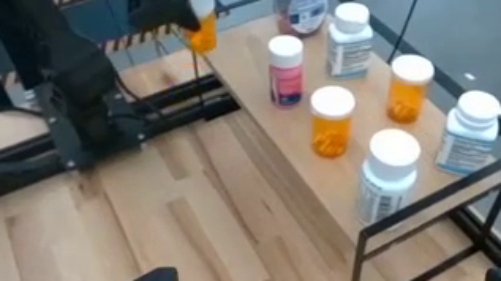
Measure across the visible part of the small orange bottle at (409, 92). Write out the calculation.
Real span ≈ 7.3 cm
Opposite edges: (406, 121), (414, 56)
Apparent span = √((414 - 406)² + (121 - 56)²) = 65 px
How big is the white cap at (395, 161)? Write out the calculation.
Real span ≈ 4.5 cm
Opposite edges: (395, 130), (395, 180)
Apparent span = 180 - 130 = 50 px
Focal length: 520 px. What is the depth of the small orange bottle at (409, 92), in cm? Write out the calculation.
Distance = focal length × real span / apparent span = 520 × 7.3 / 65 = 58.4 cm
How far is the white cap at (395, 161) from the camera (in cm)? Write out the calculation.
Distance = focal length × real span / apparent span = 520 × 4.5 / 50 = 46.8 cm
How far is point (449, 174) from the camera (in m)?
0.549
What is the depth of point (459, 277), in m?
0.640
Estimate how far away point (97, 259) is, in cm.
65.9
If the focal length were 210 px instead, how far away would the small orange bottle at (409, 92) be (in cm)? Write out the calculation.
Distance = focal length × real span / apparent span = 210 × 7.3 / 65 = 23.6 cm
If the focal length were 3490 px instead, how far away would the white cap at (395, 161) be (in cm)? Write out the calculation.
Distance = focal length × real span / apparent span = 3490 × 4.5 / 50 = 314.1 cm
